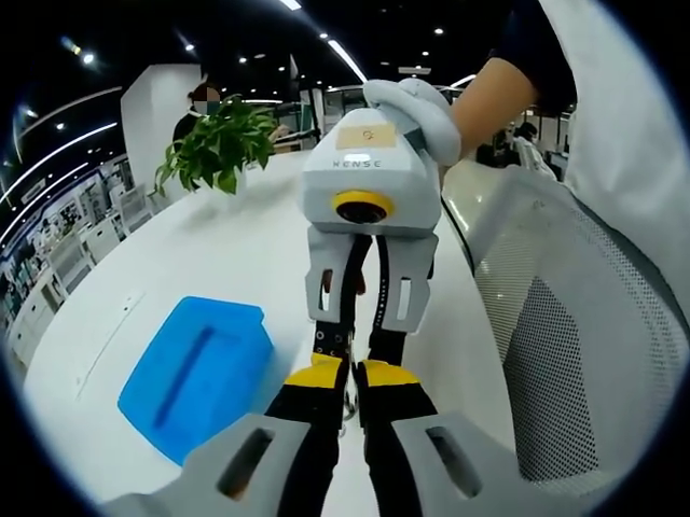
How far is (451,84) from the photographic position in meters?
4.08

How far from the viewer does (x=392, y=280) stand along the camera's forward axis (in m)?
0.14

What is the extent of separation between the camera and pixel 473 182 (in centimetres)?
340.5

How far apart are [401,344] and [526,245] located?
9.96 inches

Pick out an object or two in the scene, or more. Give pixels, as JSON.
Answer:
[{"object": "thin metal tweezers", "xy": [347, 403]}]

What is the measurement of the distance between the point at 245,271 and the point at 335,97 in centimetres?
587.9

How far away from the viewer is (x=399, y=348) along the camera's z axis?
0.428ft

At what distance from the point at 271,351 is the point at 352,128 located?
219 mm

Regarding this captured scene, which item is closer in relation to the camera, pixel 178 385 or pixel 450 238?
pixel 178 385

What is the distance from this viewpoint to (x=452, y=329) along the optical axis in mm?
220

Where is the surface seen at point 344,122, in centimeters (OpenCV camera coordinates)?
(-0.3, -6.4, 9.3)

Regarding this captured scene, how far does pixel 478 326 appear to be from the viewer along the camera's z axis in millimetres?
216

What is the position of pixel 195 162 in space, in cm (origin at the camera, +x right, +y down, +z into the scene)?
(-41.0, -25.9, 46.3)

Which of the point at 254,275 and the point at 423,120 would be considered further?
the point at 254,275

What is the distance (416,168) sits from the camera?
0.269 ft

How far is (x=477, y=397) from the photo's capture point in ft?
0.49

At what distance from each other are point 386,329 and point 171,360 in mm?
238

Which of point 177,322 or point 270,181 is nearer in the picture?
point 177,322
